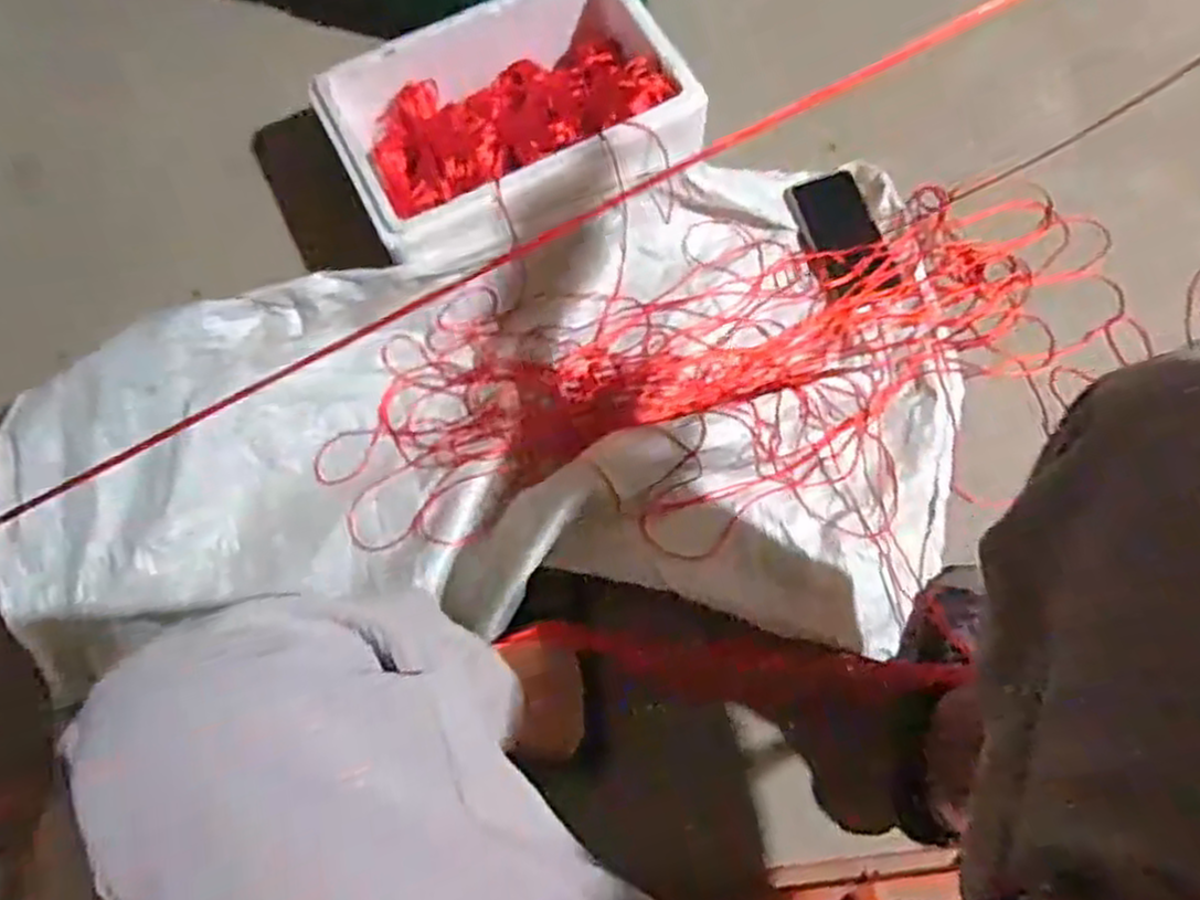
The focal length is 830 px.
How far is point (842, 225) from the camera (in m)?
0.886
